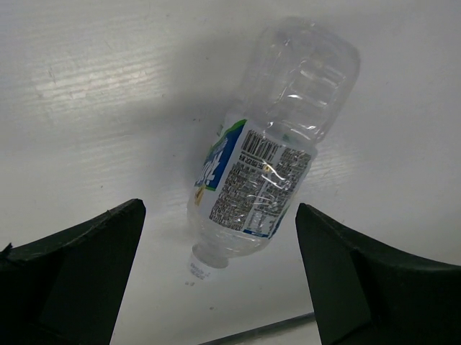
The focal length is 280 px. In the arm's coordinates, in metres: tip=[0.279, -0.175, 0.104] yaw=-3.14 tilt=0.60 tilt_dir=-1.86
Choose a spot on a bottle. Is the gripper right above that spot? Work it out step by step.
Bottle: at (300, 78)
Where the gripper would land: (209, 181)
Gap right in the image ≈ 0.079 m
Gap up in the image ≈ 0.067 m
Image right, in the arm's axes = (cos(yaw), sin(yaw)) = (cos(-3.14), sin(-3.14)) = (-1.000, -0.002)
Image up, in the arm's axes = (-sin(yaw), cos(yaw)) = (0.002, -1.000)
Move = gap right × image right + gap up × image up = 0.079 × (-1.000, -0.002) + 0.067 × (0.002, -1.000) = (-0.079, -0.067) m
Goal = tip + move = (0.279, -0.175) + (-0.079, -0.067) = (0.200, -0.242) m
Distance to move = √((-0.079)² + (-0.067)²) = 0.104 m
Lined up (within 0.02 m)? 0.104 ≥ 0.02, so no
